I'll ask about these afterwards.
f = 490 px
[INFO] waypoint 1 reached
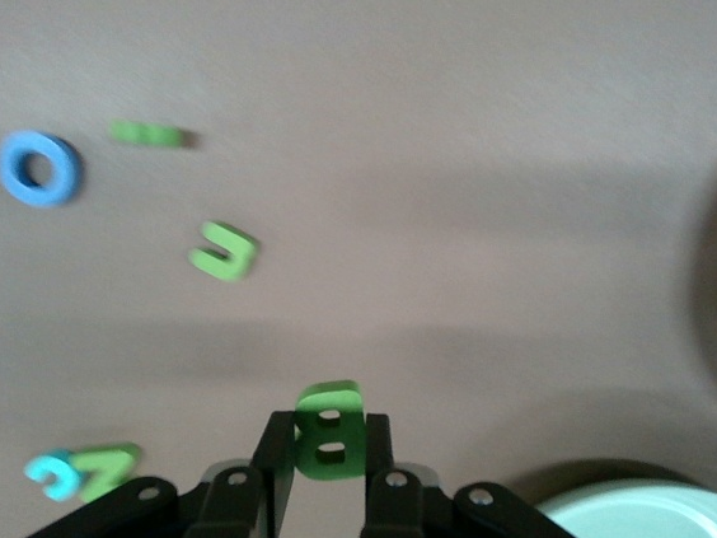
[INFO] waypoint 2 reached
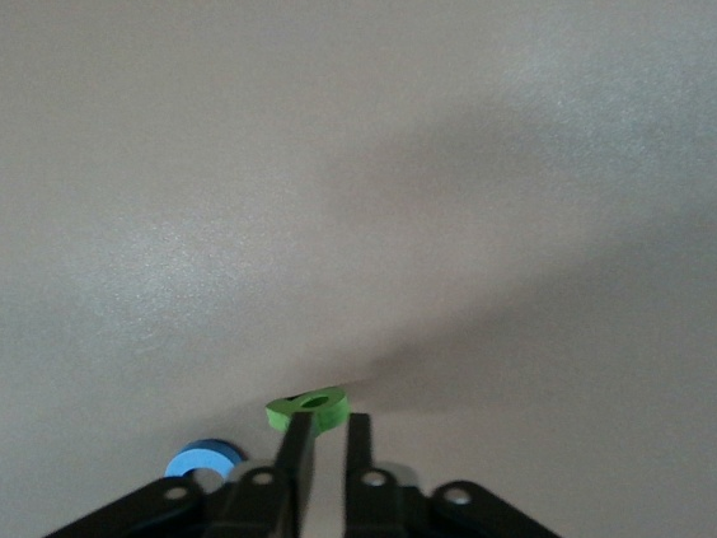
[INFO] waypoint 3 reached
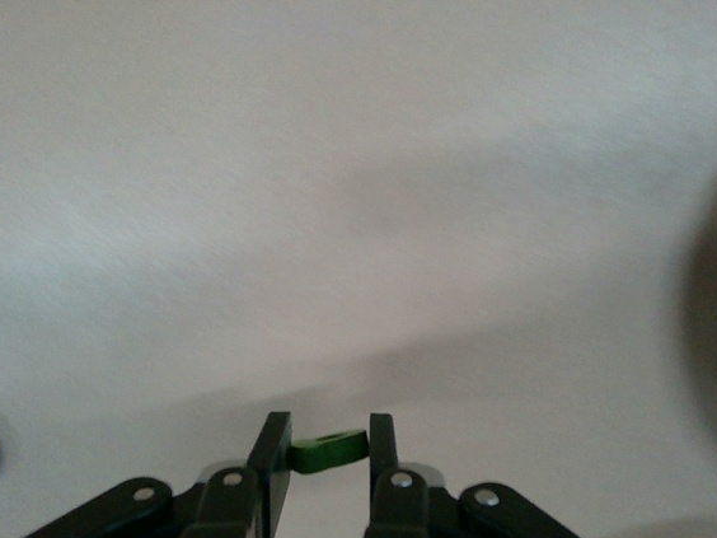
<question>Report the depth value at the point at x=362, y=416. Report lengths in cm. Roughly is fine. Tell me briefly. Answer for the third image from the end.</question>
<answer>Maybe 15 centimetres.</answer>
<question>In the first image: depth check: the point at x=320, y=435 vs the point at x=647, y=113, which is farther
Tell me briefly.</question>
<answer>The point at x=647, y=113 is farther.</answer>
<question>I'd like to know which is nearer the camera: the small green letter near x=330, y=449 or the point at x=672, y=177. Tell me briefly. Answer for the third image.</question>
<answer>Pretty sure it's the small green letter near x=330, y=449.</answer>
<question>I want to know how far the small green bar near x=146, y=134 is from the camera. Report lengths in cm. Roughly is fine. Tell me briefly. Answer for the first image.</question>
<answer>Approximately 21 centimetres.</answer>
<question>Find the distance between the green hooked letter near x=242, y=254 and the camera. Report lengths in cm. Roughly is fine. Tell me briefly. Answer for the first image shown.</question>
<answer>Looks like 23 centimetres.</answer>
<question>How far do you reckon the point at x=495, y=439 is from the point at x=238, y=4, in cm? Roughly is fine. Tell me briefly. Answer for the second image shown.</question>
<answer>About 19 centimetres.</answer>
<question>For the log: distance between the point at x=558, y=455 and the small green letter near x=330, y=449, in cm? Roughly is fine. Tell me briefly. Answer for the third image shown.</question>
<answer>Somewhere around 12 centimetres.</answer>
